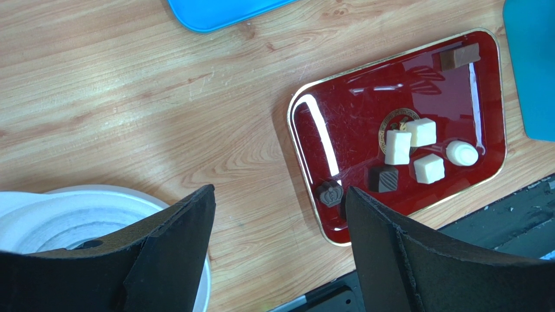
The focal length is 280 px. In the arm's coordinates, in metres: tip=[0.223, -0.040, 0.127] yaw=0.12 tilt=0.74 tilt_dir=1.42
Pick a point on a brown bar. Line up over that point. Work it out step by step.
Brown bar: pixel (459, 56)
Going straight down, the gripper lands at: (249, 157)
Gap right in the image ≈ 0.209 m
Gap up in the image ≈ 0.100 m
Image right, in the arm's axes = (cos(yaw), sin(yaw)) = (cos(0.12), sin(0.12)) = (0.993, 0.120)
Image up, in the arm's axes = (-sin(yaw), cos(yaw)) = (-0.120, 0.993)
Move = gap right × image right + gap up × image up = 0.209 × (0.993, 0.120) + 0.100 × (-0.120, 0.993) = (0.196, 0.124) m
New position = tip + move = (0.223, -0.040) + (0.196, 0.124) = (0.419, 0.084) m
Distance to move = √(0.196² + 0.124²) = 0.232 m
Lined up before moving (within 0.02 m)? 0.232 ≥ 0.02, so no
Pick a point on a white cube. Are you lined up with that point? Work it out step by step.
White cube: pixel (428, 165)
Going straight down, the gripper lands at: (249, 157)
Gap right in the image ≈ 0.189 m
Gap up in the image ≈ -0.012 m
Image right, in the arm's axes = (cos(yaw), sin(yaw)) = (cos(0.12), sin(0.12)) = (0.993, 0.120)
Image up, in the arm's axes = (-sin(yaw), cos(yaw)) = (-0.120, 0.993)
Move = gap right × image right + gap up × image up = 0.189 × (0.993, 0.120) + (-0.012) × (-0.120, 0.993) = (0.189, 0.011) m
New position = tip + move = (0.223, -0.040) + (0.189, 0.011) = (0.412, -0.029) m
Distance to move = √(0.189² + 0.011²) = 0.189 m
Lined up (within 0.02 m)? 0.189 ≥ 0.02, so no
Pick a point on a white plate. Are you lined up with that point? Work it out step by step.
White plate: pixel (53, 220)
Going straight down, the gripper lands at: (249, 157)
Gap right in the image ≈ -0.161 m
Gap up in the image ≈ -0.045 m
Image right, in the arm's axes = (cos(yaw), sin(yaw)) = (cos(0.12), sin(0.12)) = (0.993, 0.120)
Image up, in the arm's axes = (-sin(yaw), cos(yaw)) = (-0.120, 0.993)
Move = gap right × image right + gap up × image up = -0.161 × (0.993, 0.120) + (-0.045) × (-0.120, 0.993) = (-0.154, -0.064) m
New position = tip + move = (0.223, -0.040) + (-0.154, -0.064) = (0.069, -0.104) m
Distance to move = √((-0.154)² + (-0.064)²) = 0.167 m
Lined up (within 0.02 m)? 0.167 ≥ 0.02, so no
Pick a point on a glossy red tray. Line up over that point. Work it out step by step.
Glossy red tray: pixel (357, 104)
Going straight down, the gripper lands at: (249, 157)
Gap right in the image ≈ 0.107 m
Gap up in the image ≈ 0.051 m
Image right, in the arm's axes = (cos(yaw), sin(yaw)) = (cos(0.12), sin(0.12)) = (0.993, 0.120)
Image up, in the arm's axes = (-sin(yaw), cos(yaw)) = (-0.120, 0.993)
Move = gap right × image right + gap up × image up = 0.107 × (0.993, 0.120) + 0.051 × (-0.120, 0.993) = (0.100, 0.063) m
New position = tip + move = (0.223, -0.040) + (0.100, 0.063) = (0.323, 0.023) m
Distance to move = √(0.100² + 0.063²) = 0.118 m
Lined up before moving (within 0.02 m)? 0.118 ≥ 0.02, so no
